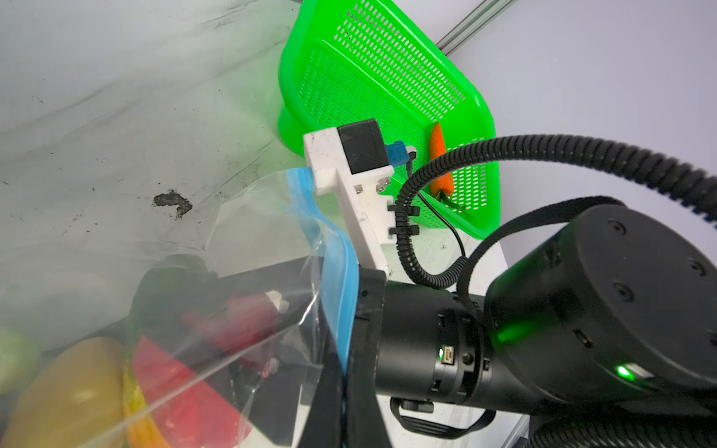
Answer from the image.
Find the distance between the surface at (485,336) and the camera. Give it in cm. Tell me briefly.
Maybe 15.3 cm.
Find the depth of the surface at (674,45). Give it in cm. Answer in a sentence.
That's 45.4 cm.
How far into the scene is the surface at (159,65), counting from the camera in cm? Tell me briefly.
28.8 cm from the camera.
Identify the one closer to the camera: the surface at (373,115) or the surface at (63,173). Answer in a sentence.
That's the surface at (63,173).
What's the distance from my viewpoint to the surface at (649,346) in cm? Answer in a sentence.
That's 9.0 cm.
Could you work out the distance between the surface at (649,346) and the surface at (485,336) in cm? Tell me briefly.
Approximately 6.9 cm.
Give me the range from the camera to the surface at (58,229). Give it in cm. Answer in a sentence.
The surface at (58,229) sits about 21.9 cm away.
